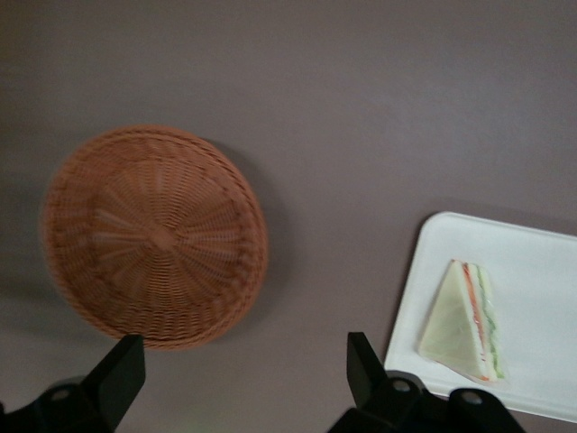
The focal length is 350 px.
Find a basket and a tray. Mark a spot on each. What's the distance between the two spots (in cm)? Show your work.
Basket: pixel (155, 230), depth ~ 47.9 cm
Tray: pixel (529, 263), depth ~ 46.9 cm
Gap across the image ~ 51.0 cm
Depth gap = 47.9 - 46.9 = 1.0 cm
Total distance = sqrt(gap across the image**2 + depth gap**2) = sqrt(51.0**2 + 1.0**2) = 51.0 cm
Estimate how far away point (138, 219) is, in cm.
47.8
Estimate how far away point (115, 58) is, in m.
0.452
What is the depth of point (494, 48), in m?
0.424
